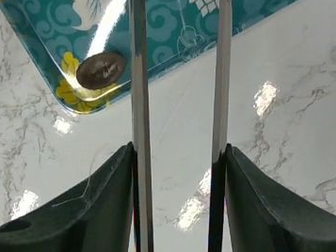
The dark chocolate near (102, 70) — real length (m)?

0.038 m.

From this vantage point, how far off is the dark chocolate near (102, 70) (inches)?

10.2 in.

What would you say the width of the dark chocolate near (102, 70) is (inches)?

0.9 in.

